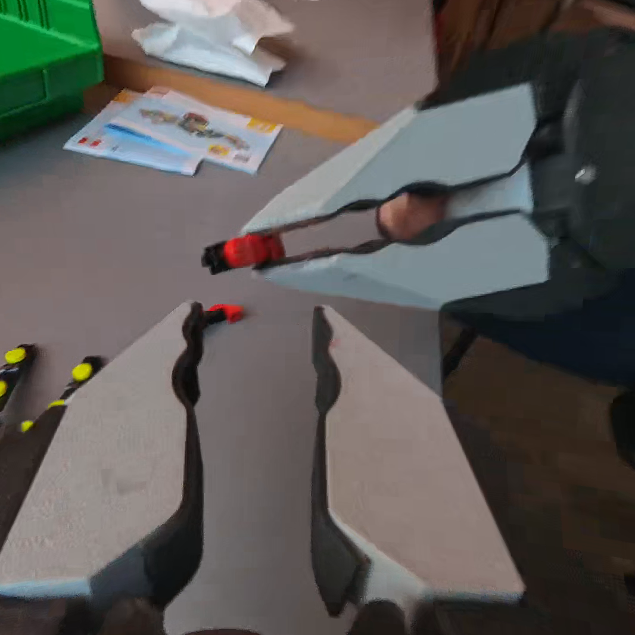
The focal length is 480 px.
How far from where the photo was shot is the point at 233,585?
0.167m

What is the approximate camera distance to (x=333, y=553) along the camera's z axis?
70 mm

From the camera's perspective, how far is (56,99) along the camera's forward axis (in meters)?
0.381

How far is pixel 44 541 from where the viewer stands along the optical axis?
0.061 m

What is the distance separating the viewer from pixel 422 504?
74 millimetres

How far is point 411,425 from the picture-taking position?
0.090 meters

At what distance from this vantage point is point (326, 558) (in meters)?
0.072

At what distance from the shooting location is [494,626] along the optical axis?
0.194 feet

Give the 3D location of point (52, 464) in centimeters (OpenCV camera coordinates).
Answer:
(-4.5, 2.5, 7.4)

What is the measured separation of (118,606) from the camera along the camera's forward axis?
0.179 feet
